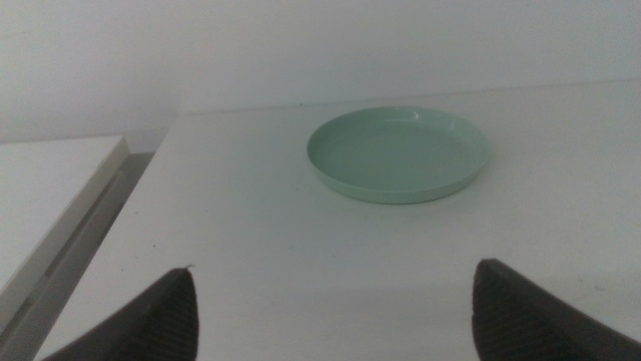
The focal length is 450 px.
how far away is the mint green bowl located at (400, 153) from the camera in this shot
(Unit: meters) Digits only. 0.482
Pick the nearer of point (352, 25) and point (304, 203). point (304, 203)
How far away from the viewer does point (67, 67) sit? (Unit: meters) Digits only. 0.592
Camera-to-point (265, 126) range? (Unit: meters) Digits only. 0.573
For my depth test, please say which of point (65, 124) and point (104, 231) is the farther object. point (65, 124)
